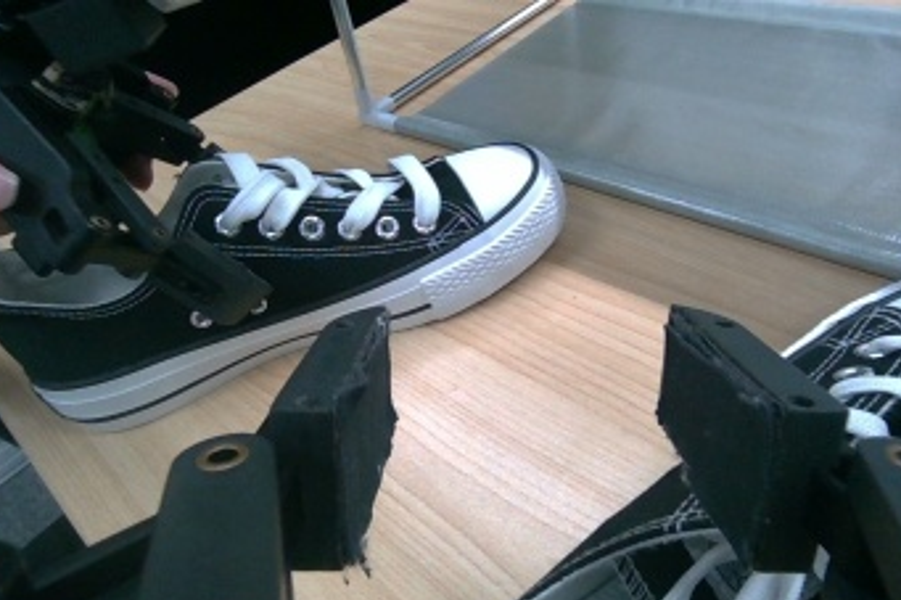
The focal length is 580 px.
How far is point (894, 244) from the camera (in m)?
0.25
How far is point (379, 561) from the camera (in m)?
0.20
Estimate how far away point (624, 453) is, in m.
0.21
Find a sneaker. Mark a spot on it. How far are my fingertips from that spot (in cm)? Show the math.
Where the fingertips would meet: pixel (522, 350), depth ≈ 11.2 cm
Sneaker: pixel (405, 241), depth ≈ 24.5 cm
Ahead = object depth - fingertip depth = 24.5 - 11.2 = 13.3 cm
Right of the fingertips ≈ -3.9 cm
Down from the fingertips ≈ -3.8 cm
Total distance = √(ahead² + right² + down²) = √(13.3² + (-3.9)² + (-3.8)²) = 14.4 cm
